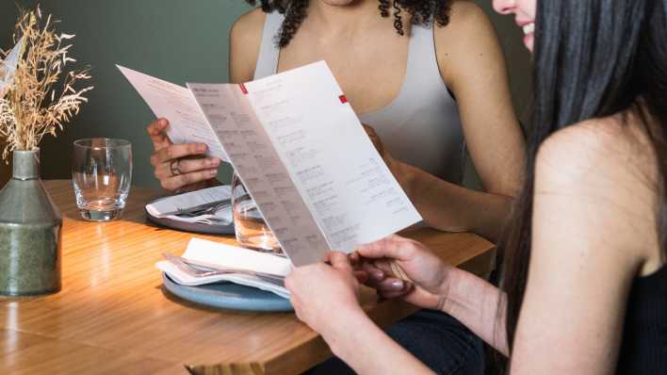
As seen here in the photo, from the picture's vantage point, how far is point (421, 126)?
7.20 feet

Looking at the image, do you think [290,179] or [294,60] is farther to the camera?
[294,60]

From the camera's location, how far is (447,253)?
164 cm

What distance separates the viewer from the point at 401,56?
2.20 meters

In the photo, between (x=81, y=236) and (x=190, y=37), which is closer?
(x=81, y=236)

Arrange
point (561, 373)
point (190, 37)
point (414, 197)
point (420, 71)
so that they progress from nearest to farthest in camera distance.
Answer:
1. point (561, 373)
2. point (414, 197)
3. point (420, 71)
4. point (190, 37)

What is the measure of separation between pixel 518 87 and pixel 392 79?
1.41 m

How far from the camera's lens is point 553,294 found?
1052 millimetres

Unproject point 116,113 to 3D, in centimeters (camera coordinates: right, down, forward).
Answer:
(-84, -29, 371)

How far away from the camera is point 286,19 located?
7.66ft

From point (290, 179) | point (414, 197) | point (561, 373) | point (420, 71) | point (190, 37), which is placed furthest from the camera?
point (190, 37)

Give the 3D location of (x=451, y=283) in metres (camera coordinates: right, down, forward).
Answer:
(0.18, 0.14, 1.46)

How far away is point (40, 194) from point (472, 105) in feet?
3.40

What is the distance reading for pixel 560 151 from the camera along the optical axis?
1039 mm

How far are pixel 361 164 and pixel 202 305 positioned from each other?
37 cm

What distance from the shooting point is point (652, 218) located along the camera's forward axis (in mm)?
1019

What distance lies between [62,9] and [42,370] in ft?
9.68

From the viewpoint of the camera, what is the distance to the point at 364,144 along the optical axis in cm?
155

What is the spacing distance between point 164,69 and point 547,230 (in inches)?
108

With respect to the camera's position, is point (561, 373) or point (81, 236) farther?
point (81, 236)

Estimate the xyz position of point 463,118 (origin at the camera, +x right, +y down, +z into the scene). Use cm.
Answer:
(28, -15, 209)

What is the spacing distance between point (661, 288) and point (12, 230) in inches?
32.5

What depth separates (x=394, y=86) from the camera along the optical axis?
2.20 m
